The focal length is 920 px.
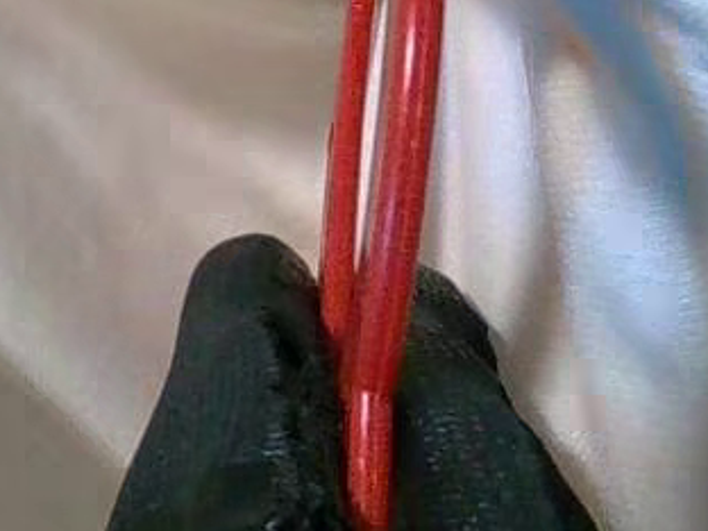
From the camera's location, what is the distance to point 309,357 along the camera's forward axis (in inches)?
2.78

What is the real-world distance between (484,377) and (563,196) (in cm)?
1.7

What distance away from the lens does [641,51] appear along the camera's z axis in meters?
0.074

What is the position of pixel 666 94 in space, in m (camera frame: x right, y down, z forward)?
(0.024, -0.014, 0.074)

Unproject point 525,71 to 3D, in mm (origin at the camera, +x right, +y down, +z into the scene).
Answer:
(17, -19, 90)

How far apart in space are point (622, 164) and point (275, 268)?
1.20 inches

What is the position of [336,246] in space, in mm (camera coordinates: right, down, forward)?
(-2, -2, 84)

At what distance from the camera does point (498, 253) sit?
10.4 centimetres

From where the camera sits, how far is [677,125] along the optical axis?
0.074 m

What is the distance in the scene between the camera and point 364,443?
0.069 m

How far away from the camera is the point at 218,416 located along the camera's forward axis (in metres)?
0.064

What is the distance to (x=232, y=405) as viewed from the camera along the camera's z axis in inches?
2.55

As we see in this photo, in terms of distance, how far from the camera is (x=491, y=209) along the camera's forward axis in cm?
10.2

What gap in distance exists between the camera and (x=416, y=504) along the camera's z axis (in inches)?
2.56
